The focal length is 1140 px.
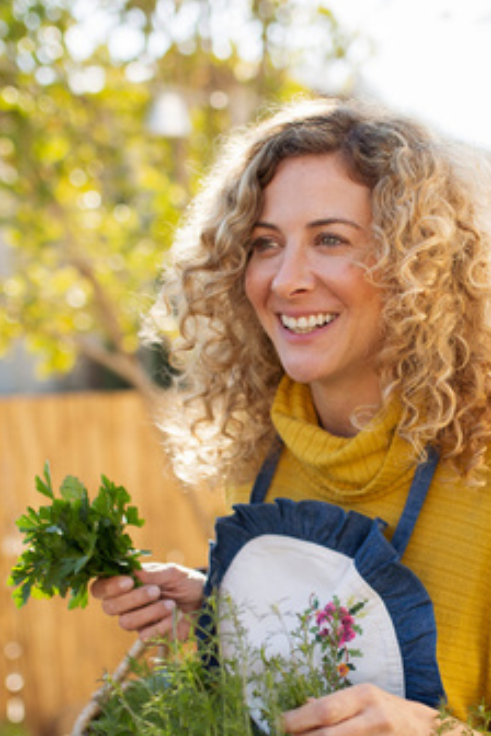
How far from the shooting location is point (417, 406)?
1356 mm

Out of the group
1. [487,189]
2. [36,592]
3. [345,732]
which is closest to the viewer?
[345,732]

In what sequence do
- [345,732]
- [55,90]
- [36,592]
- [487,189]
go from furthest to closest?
[55,90] > [487,189] > [36,592] > [345,732]

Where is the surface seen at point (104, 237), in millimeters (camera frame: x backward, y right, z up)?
(-5208, -623, 575)

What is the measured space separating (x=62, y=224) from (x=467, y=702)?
360 cm

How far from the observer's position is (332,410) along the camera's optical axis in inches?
58.7

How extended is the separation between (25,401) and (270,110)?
149 inches

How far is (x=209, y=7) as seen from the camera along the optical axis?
4.48 metres

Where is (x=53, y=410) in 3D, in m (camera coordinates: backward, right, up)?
(-5.50, -0.90, -0.21)

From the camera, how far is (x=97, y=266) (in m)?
5.13

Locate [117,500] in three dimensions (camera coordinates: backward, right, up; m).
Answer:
(-1.28, -0.14, -0.15)

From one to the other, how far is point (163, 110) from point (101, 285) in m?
0.79

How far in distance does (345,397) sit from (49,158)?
3518mm

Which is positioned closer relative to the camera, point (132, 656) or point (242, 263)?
point (132, 656)

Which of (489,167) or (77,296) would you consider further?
(77,296)

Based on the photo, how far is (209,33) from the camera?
4.50 meters

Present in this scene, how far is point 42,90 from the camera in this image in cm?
454

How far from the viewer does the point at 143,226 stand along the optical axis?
5100 mm

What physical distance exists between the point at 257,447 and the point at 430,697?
0.55m

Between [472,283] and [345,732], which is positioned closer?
[345,732]

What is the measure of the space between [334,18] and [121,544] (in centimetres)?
366

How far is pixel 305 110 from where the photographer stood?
1523 mm

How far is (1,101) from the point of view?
4.43 meters
